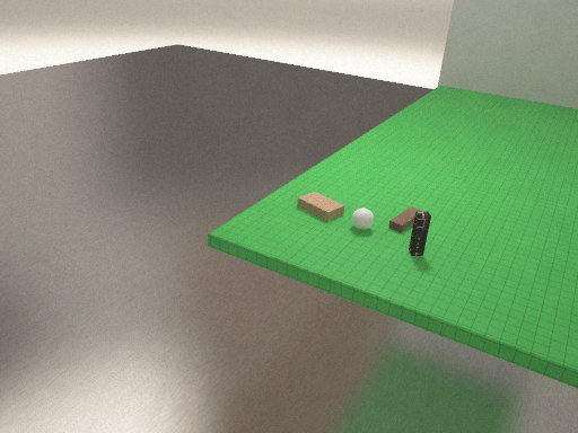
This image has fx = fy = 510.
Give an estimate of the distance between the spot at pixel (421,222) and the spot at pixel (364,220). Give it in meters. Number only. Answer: 0.12
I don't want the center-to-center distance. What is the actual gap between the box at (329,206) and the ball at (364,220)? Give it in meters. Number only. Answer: 0.04
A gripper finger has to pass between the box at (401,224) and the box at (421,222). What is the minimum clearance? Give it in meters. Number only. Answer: 0.07
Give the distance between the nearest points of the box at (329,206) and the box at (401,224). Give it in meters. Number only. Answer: 0.10
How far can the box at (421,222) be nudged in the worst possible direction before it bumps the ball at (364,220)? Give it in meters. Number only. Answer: 0.09
